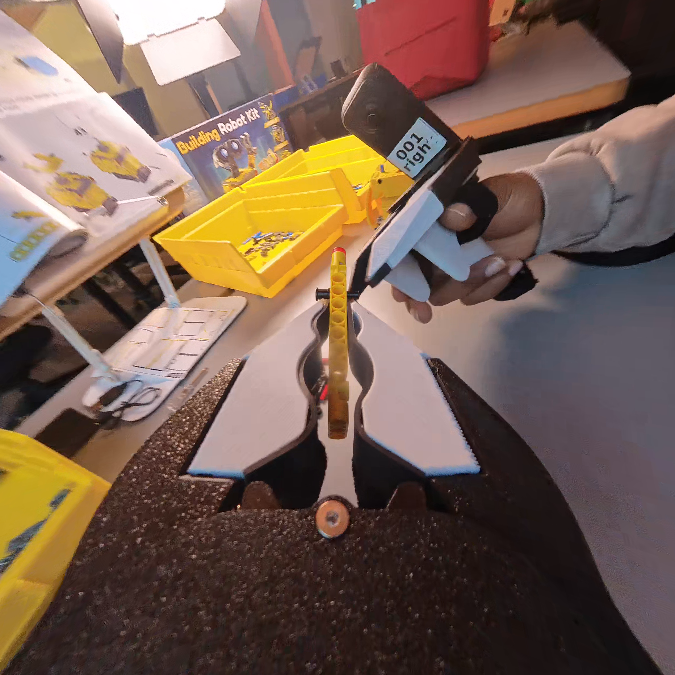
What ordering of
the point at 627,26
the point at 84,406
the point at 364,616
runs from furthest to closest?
the point at 627,26
the point at 84,406
the point at 364,616

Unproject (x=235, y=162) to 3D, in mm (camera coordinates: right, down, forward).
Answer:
(-218, -376, 622)

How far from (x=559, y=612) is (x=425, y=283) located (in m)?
0.192

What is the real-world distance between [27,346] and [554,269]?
7.162 feet

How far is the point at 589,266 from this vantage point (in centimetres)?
27.5

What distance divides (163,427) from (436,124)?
10.41 inches

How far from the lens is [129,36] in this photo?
20.24 inches

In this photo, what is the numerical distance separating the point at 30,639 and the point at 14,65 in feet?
1.762

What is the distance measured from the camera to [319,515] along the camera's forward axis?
2.09 inches

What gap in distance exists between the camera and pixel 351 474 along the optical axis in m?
0.212

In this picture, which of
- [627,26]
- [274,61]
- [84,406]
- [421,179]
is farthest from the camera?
[274,61]

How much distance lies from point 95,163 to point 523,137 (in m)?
0.691

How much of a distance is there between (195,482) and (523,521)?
0.066m

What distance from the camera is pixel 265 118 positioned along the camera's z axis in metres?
0.640

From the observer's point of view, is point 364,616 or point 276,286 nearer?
point 364,616

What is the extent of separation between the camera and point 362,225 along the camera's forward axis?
0.521m

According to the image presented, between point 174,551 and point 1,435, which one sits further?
point 1,435

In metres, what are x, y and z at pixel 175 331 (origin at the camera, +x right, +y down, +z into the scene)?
(-0.238, -0.010, 0.433)

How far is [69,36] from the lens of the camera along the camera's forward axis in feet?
9.654

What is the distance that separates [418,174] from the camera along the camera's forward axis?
0.829 feet

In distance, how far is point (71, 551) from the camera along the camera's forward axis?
0.213 metres

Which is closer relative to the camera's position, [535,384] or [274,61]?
[535,384]

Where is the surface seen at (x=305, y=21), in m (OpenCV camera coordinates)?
(-0.377, -3.839, 3.484)
